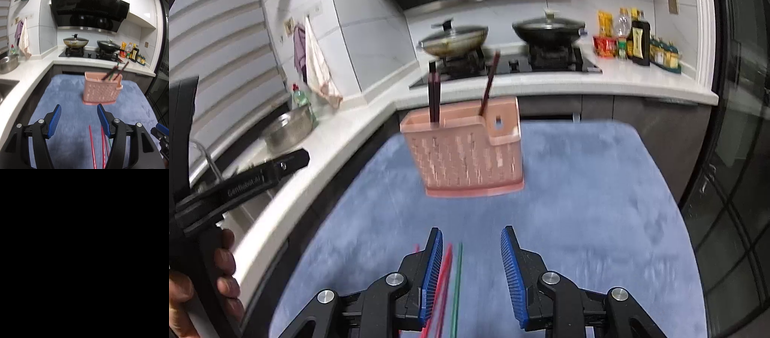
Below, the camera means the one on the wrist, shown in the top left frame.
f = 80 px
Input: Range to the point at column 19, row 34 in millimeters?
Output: 465 millimeters
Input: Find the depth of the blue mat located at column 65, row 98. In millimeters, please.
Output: 408 millimeters
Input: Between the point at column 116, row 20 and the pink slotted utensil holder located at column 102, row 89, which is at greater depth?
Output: The point at column 116, row 20
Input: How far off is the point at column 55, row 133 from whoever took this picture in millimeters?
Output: 253 millimeters
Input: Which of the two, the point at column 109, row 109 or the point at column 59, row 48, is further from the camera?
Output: The point at column 59, row 48
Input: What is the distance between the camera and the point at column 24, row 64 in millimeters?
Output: 581 millimeters
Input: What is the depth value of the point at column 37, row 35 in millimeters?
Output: 548 millimeters
